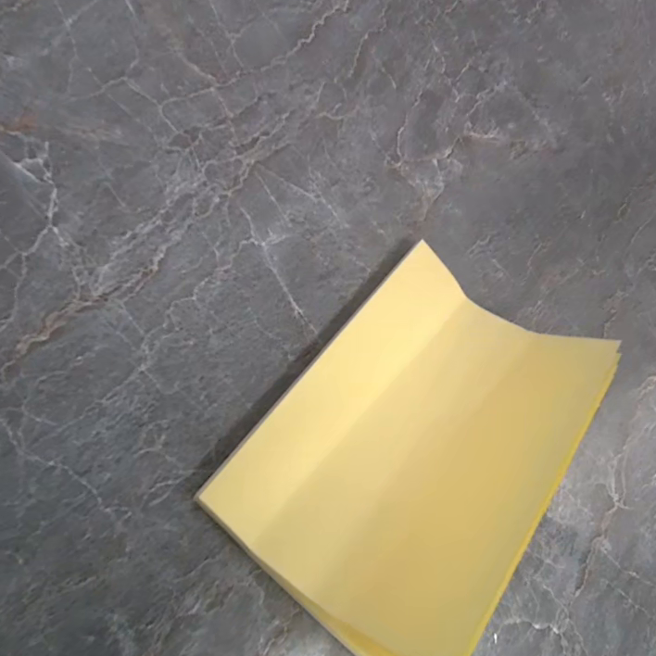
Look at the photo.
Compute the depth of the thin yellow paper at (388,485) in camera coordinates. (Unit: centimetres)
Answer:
~17.1 centimetres
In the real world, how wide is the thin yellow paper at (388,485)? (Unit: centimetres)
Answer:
~7.2 centimetres
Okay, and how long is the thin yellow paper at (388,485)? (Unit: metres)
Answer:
~0.104 metres
